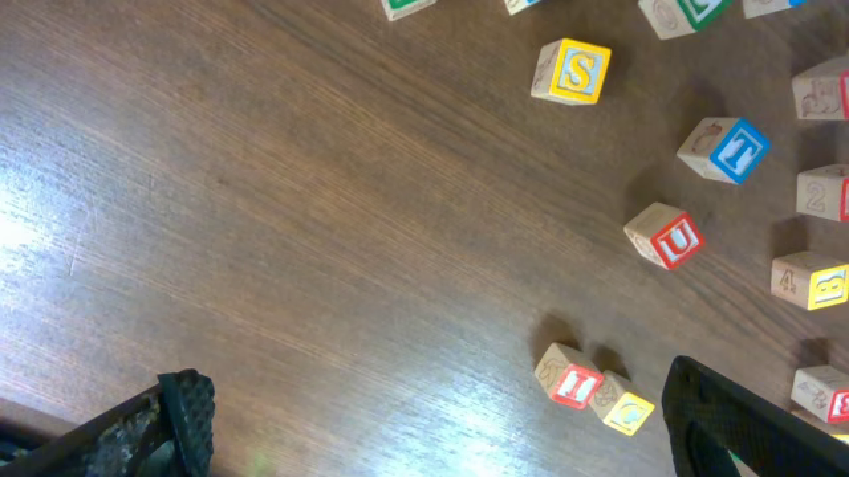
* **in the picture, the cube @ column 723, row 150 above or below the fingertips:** Above
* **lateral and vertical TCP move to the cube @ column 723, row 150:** Right: 185 mm; up: 6 mm
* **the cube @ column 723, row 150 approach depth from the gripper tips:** 191 mm
